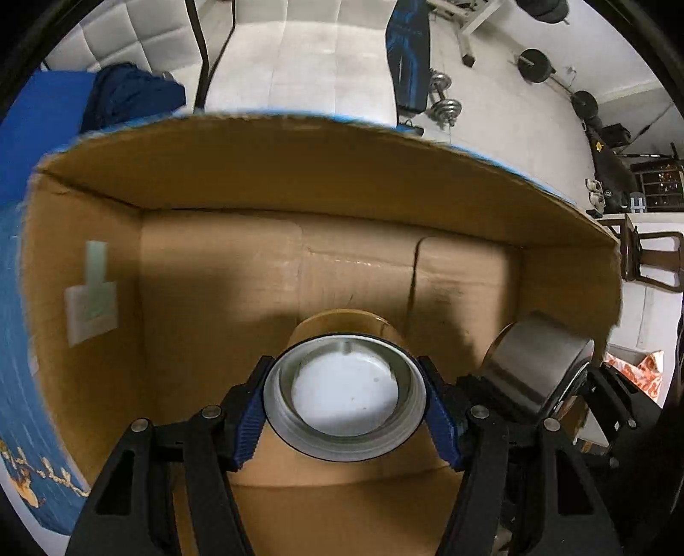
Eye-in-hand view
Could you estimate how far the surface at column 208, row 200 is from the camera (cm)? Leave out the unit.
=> 12.4
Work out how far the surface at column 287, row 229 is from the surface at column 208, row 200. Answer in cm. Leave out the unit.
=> 5.2
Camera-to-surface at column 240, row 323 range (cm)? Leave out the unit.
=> 15.9
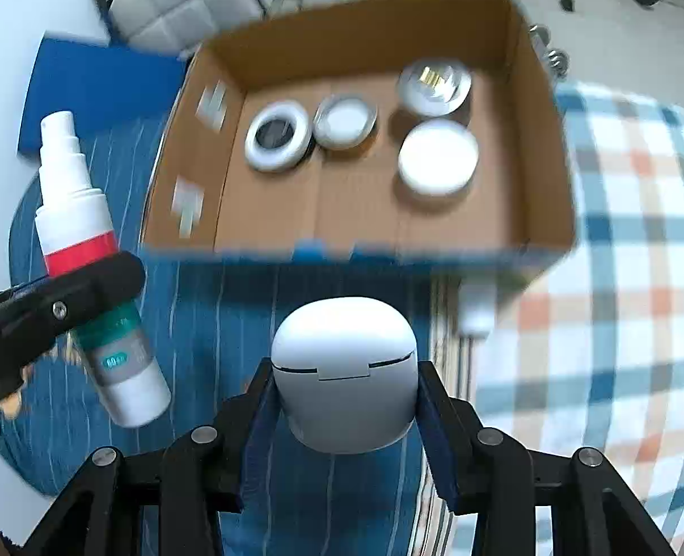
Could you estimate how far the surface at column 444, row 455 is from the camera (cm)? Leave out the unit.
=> 7.3
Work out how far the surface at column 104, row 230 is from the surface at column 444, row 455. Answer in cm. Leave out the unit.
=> 14.8
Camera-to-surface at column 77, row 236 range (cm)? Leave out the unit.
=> 11.1
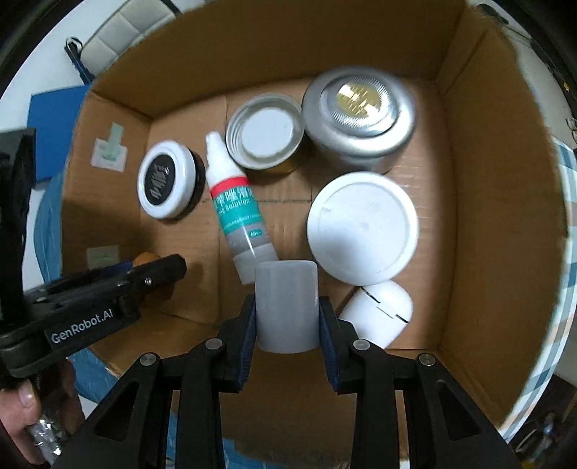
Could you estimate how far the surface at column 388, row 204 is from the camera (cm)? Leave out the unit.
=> 10.9
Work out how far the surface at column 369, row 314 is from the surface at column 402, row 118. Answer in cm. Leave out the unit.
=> 11.9
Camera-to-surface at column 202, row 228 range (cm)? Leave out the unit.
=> 18.6
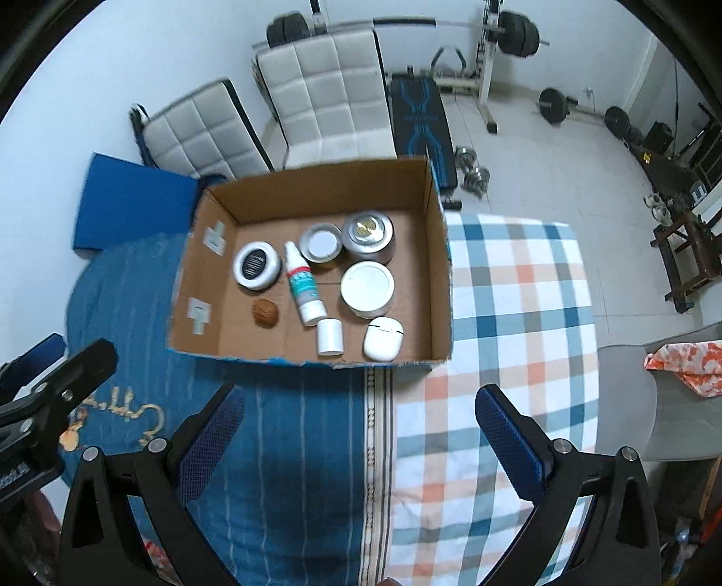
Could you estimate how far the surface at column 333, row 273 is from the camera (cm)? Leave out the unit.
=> 38.8
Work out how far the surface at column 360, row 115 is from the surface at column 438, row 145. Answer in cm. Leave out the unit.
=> 51.9
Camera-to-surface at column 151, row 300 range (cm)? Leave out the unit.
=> 42.4
